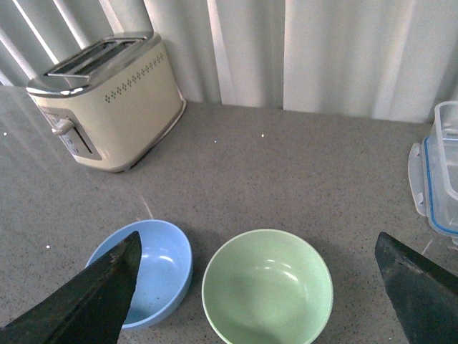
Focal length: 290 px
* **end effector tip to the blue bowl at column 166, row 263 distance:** 12.0 inches
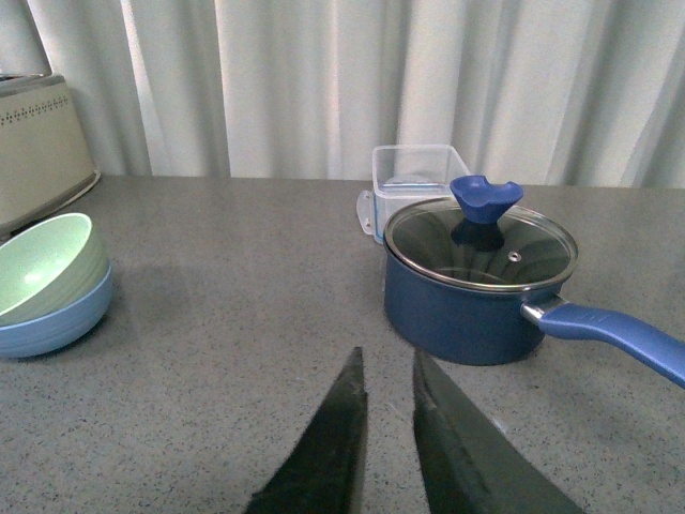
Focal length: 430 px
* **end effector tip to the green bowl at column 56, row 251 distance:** 17.7 inches
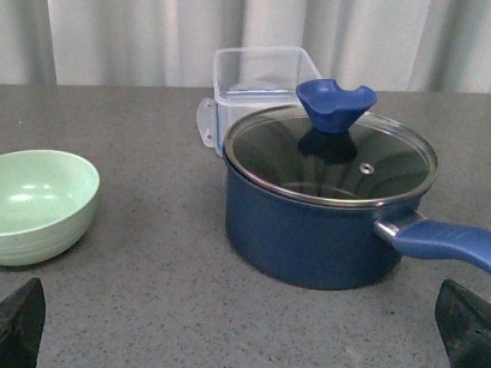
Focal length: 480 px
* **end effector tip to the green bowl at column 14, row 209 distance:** 15.3 inches
